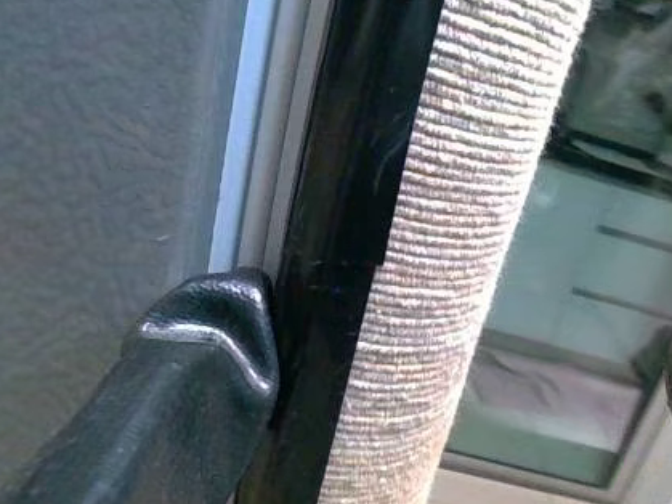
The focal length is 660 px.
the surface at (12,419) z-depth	11.2cm
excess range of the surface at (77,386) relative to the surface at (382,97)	2.9cm
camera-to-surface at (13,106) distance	9.0cm
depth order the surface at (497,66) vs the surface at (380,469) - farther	the surface at (380,469)
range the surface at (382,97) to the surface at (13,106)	4.8cm
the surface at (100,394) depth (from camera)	7.3cm
